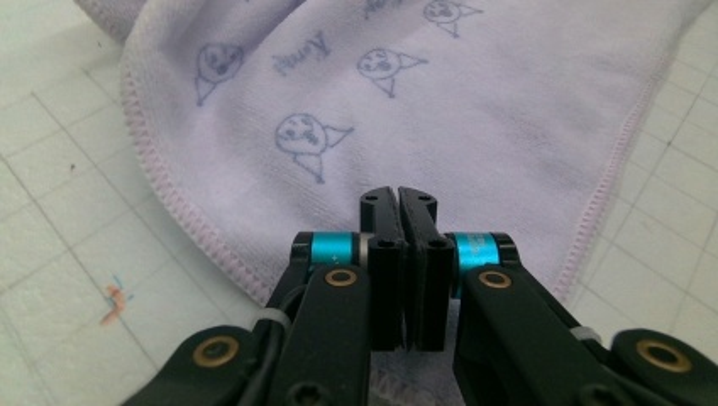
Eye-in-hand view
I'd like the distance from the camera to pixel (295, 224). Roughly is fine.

4 inches

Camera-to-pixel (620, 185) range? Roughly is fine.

5 inches

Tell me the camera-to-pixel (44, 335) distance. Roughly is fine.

4 inches

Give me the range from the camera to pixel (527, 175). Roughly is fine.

5 inches

